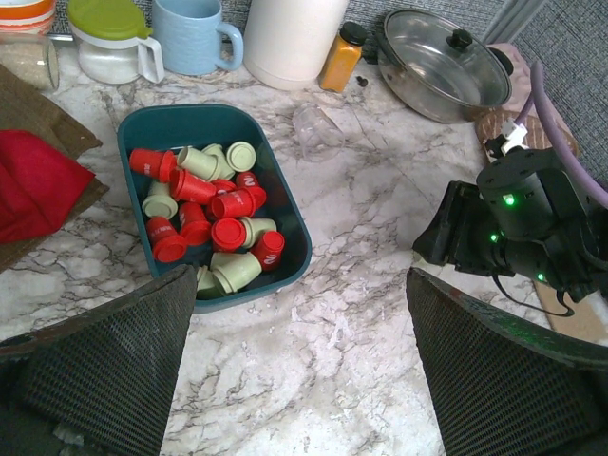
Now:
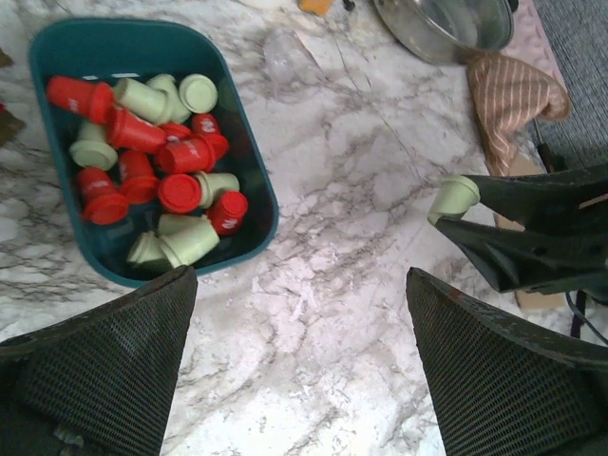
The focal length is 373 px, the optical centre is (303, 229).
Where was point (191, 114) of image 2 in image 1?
[235, 173]
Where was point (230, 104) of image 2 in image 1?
[267, 163]
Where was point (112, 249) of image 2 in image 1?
hidden
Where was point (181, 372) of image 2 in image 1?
[231, 391]
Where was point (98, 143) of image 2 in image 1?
[164, 197]
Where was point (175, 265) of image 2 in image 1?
[226, 289]
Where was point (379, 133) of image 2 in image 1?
[398, 182]
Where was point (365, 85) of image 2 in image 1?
[382, 143]
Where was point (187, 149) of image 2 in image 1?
[233, 198]
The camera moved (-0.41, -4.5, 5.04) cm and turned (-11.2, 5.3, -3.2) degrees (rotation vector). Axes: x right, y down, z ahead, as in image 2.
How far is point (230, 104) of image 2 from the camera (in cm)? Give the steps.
In image 1: (267, 163)
Lens distortion: small
With the camera's turn undone = (267, 163) rotated by (11.2, -5.3, 3.2) degrees = (235, 79)
Shift in y = 79 − 104 = -25 px
Pixels from centre = 79 − 229 = -150 px
Depth = (focal length × move down − pixels from centre × move ahead) ÷ shift = (373 × (-4.5) − (-150) × 5.04) ÷ (-25) = (-1678.5 − (-756)) ÷ (-25) = -922.5 ÷ (-25) = 36.9 cm
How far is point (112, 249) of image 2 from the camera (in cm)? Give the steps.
In image 1: hidden, so can't triangulate
Depth ≈ 32.7 cm
